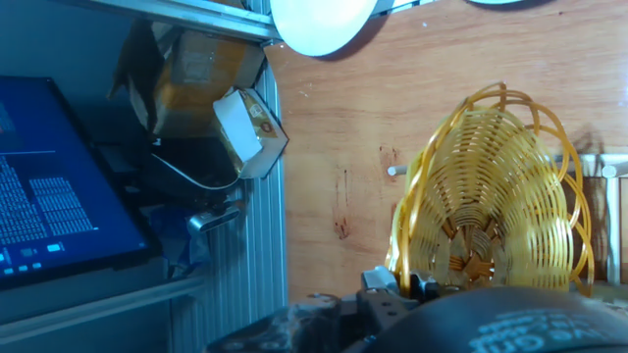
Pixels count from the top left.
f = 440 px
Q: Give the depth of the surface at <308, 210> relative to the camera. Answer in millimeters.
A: ~646mm
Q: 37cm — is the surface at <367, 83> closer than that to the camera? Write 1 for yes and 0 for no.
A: 0
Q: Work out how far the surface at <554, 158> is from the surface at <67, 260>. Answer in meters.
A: ~0.55m
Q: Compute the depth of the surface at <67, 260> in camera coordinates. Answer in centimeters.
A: ~53cm
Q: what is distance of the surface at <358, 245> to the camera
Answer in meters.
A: ~0.58m
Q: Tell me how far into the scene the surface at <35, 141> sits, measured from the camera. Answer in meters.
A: ~0.70m
